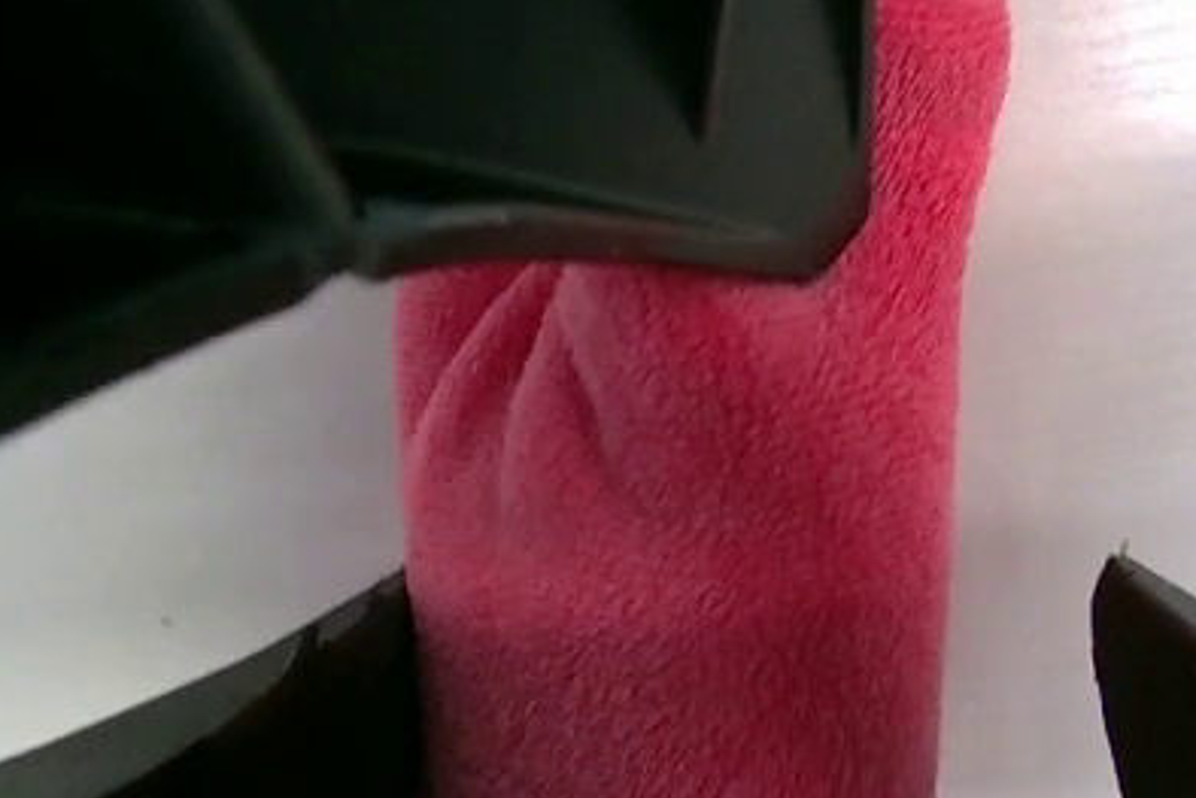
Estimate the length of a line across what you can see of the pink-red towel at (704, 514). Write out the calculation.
Physical size ≈ 6.2 cm
Opposite edges: (400, 486), (950, 537)
Size in the image = √((950 − 400)² + (537 − 486)²) = 552 px
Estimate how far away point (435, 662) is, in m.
0.13
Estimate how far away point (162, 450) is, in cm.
19.0
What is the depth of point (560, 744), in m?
0.12
